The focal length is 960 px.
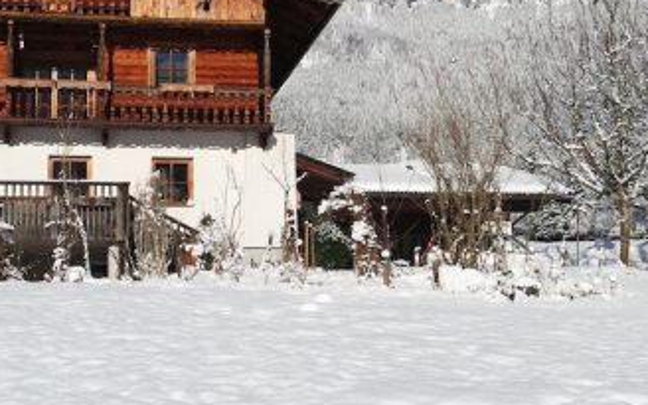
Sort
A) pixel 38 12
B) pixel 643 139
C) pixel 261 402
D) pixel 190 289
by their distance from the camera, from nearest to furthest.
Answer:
pixel 261 402
pixel 190 289
pixel 38 12
pixel 643 139

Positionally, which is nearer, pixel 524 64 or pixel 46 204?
pixel 46 204

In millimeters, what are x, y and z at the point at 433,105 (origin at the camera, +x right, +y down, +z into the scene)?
(2059, -1830, 18160)

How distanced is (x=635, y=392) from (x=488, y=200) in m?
9.71

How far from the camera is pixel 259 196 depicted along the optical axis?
2262cm

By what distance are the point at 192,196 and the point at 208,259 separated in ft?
13.3

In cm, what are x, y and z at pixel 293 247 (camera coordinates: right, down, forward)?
(-62, 90, 1914)

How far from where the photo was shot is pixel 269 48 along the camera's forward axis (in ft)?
79.8

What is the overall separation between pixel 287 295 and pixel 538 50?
19463 millimetres

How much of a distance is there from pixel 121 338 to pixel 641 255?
30.8 m

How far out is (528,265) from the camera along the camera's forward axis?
51.5 feet

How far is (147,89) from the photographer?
22.2 metres

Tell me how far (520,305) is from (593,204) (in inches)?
816

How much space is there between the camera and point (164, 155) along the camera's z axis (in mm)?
22269

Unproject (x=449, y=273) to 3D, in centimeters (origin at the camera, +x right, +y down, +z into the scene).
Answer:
(185, 105, 1440)

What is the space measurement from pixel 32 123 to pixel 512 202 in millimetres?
18537

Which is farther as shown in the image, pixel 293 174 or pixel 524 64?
pixel 524 64

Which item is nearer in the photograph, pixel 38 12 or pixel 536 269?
pixel 536 269

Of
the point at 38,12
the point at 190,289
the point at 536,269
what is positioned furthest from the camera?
the point at 38,12

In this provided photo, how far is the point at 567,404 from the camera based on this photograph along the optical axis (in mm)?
6694

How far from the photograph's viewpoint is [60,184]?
18.0m

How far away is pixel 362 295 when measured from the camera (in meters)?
12.6

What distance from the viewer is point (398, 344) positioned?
29.1 ft
